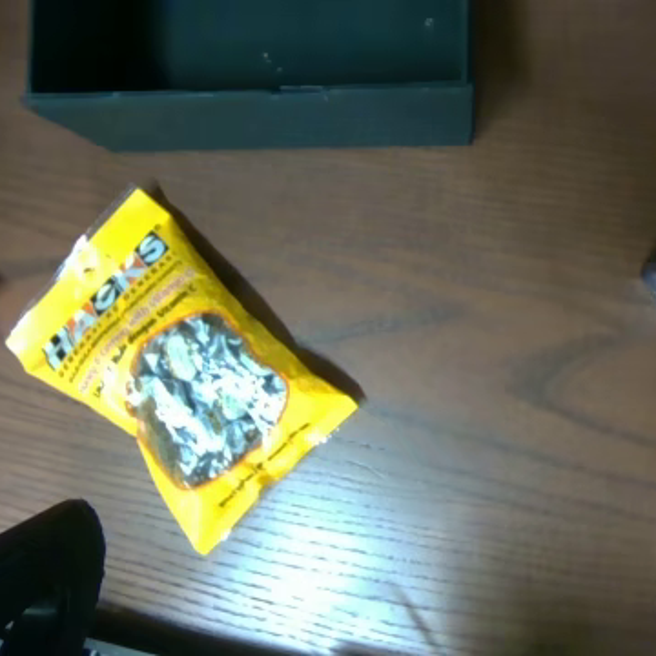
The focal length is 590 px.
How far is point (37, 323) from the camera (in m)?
0.320
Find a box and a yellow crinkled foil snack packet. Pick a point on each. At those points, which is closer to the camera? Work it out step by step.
Box: at (159, 73), depth ≈ 32.9 cm
Yellow crinkled foil snack packet: at (139, 338), depth ≈ 29.8 cm
Compare the depths: 29.8 < 32.9
Closer: yellow crinkled foil snack packet
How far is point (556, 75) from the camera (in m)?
0.306
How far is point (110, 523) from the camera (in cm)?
33.4
